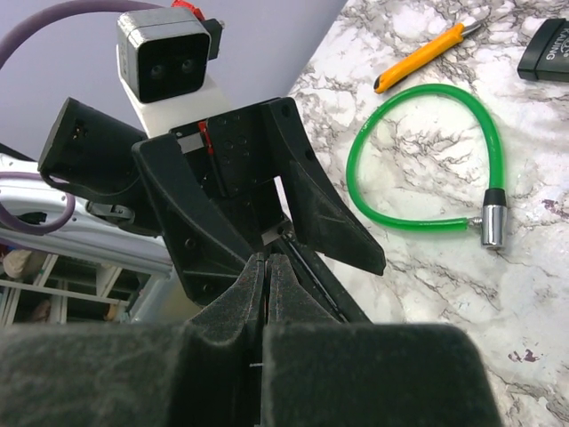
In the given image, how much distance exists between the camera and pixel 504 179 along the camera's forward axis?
1.144 feet

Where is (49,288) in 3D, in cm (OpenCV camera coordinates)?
(-155.7, 47.5, 225.5)

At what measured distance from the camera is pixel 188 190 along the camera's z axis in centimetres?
17.8

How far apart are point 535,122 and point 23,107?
736 mm

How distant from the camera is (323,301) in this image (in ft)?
1.55

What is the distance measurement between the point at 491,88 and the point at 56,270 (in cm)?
289.2

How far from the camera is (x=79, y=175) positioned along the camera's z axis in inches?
9.11

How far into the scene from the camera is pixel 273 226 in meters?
0.25

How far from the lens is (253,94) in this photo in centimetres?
73.5

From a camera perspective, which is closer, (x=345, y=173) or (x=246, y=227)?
(x=246, y=227)

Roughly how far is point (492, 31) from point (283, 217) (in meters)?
0.36

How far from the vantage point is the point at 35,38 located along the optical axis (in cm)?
53.8

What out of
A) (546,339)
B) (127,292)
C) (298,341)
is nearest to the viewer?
(298,341)

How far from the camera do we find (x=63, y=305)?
238.5 cm

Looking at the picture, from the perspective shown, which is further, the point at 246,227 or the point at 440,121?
the point at 440,121

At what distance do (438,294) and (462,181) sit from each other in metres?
0.13

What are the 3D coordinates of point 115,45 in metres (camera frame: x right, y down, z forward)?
(-0.293, -0.290, 0.587)
